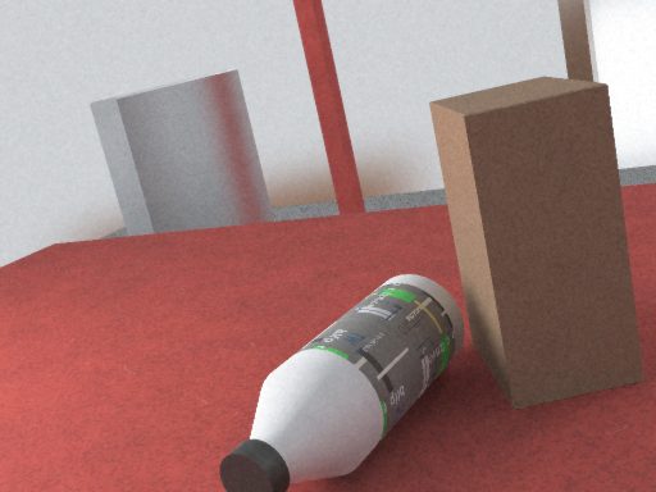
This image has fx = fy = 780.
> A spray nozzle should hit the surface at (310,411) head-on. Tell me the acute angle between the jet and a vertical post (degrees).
49
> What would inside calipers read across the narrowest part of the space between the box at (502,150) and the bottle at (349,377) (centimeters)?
0.9
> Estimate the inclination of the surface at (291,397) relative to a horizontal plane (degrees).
30
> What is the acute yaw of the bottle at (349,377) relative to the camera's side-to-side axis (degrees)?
58
